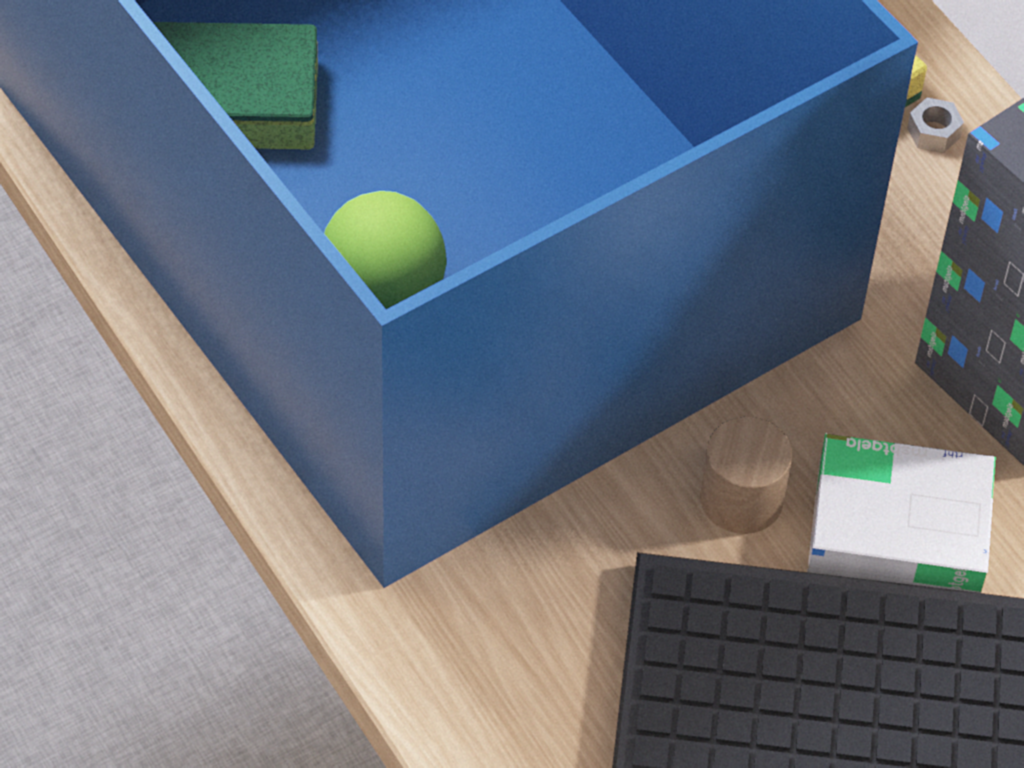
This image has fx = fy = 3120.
Looking at this photo, what's the depth of the surface at (x=1016, y=23)?
=> About 7.3 ft.
I want to know how far the cylinder near (x=745, y=475) is from the camera.
=> About 5.0 ft.
Guess how far the box near (x=902, y=514) is from the lens.
=> About 5.1 ft.
How far would I have to move to get from the nut near (x=938, y=115) to the cylinder near (x=745, y=475) in a straight line?
=> About 1.0 ft.
From the box near (x=902, y=514), how far is the surface at (x=370, y=60)?
=> About 1.4 ft.
Let me know the depth of the nut near (x=938, y=115).
=> About 5.6 ft.
How much distance separates the camera from the surface at (x=418, y=194)?
=> About 5.5 ft.
From the surface at (x=467, y=204), how far is the surface at (x=857, y=232)?
=> About 0.7 ft.
